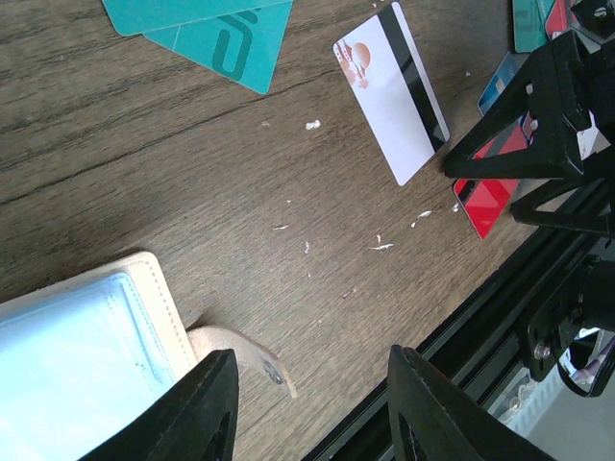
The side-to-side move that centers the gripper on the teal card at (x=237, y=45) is 3.2 centimeters left.
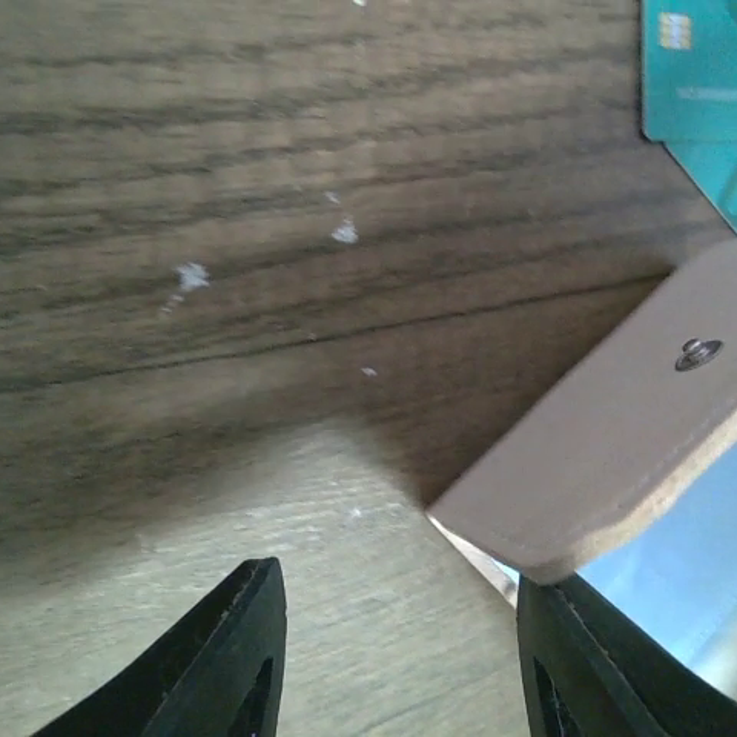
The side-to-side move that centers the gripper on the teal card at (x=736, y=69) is 9.6 centimeters right.
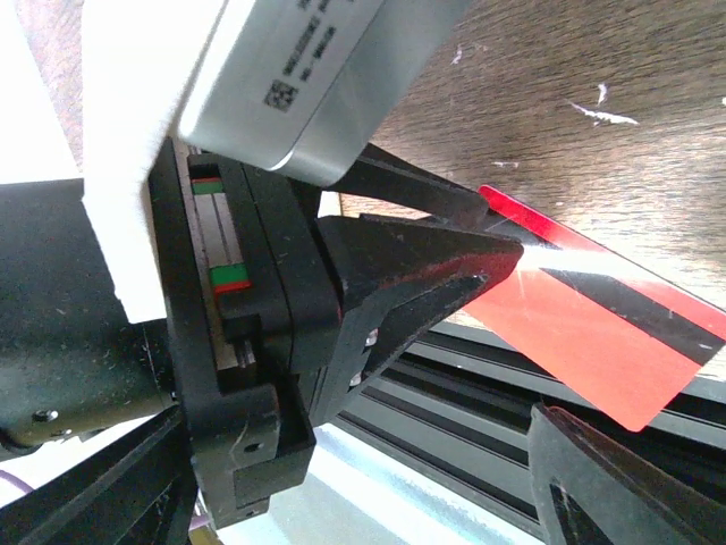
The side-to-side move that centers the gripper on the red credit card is 8.0 centimeters right.
